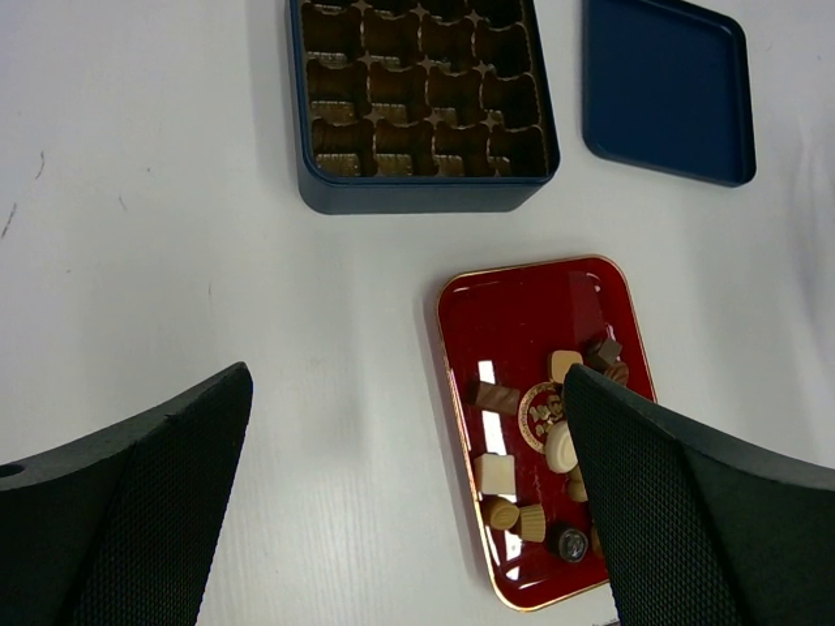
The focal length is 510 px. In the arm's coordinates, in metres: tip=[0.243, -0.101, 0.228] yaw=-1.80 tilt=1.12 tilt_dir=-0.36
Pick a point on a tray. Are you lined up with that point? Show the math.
Tray: pixel (522, 294)
Where the gripper would land, going straight down: (327, 409)
Error right in the image ≈ 0.147 m
Error up in the image ≈ 0.091 m
Image right, in the arm's axes = (cos(yaw), sin(yaw)) = (cos(-1.80), sin(-1.80)) = (-0.227, -0.974)
Image up, in the arm's axes = (-sin(yaw), cos(yaw)) = (0.974, -0.227)
Move = error right × image right + error up × image up = 0.147 × (-0.227, -0.974) + 0.091 × (0.974, -0.227) = (0.055, -0.164) m
New position = tip + move = (0.243, -0.101) + (0.055, -0.164) = (0.298, -0.265) m
Distance to move = √(0.055² + (-0.164)²) = 0.173 m
Lined up (within 0.02 m)? 0.173 ≥ 0.02, so no
